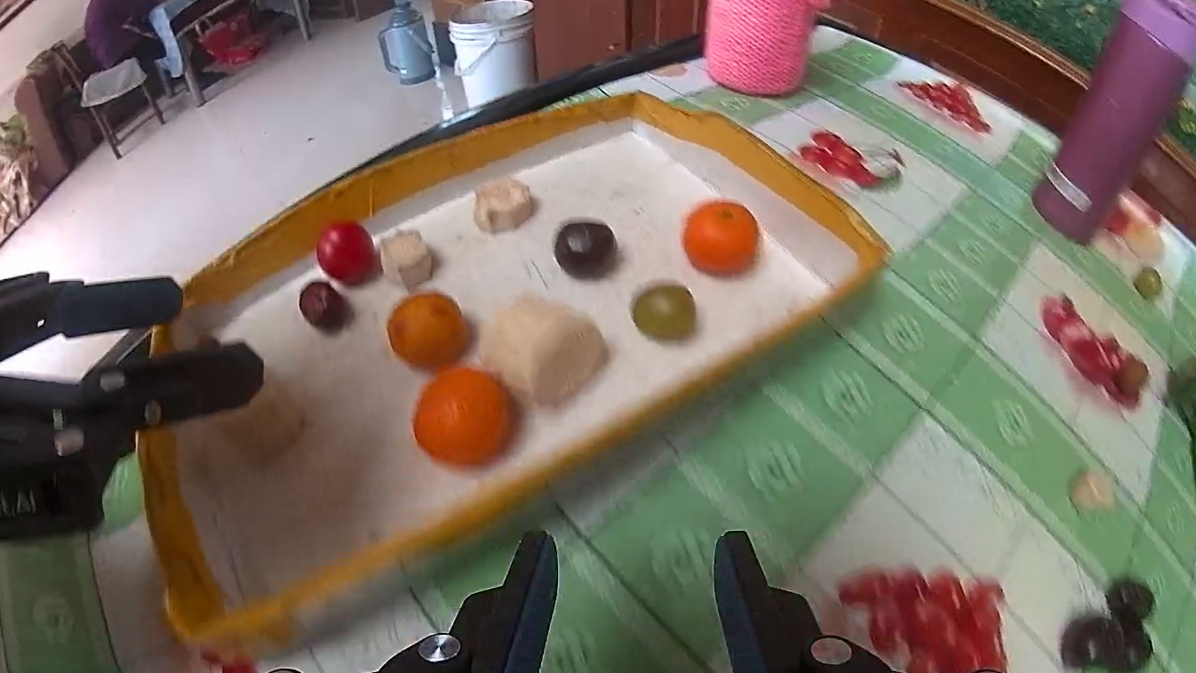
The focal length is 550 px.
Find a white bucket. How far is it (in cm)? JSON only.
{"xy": [490, 34], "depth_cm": 141.5}
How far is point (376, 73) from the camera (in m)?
2.000
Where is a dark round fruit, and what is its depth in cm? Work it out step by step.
Position in the image: (583, 246)
Edges: (554, 249), (616, 249)
Span in the image = 616 − 554 = 62 px
Actual span ≈ 2.7 cm
Distance = focal length × actual span ÷ span in the image = 550 × 2.7 ÷ 62 = 24.0 cm
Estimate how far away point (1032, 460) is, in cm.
19.7
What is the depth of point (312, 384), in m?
0.210
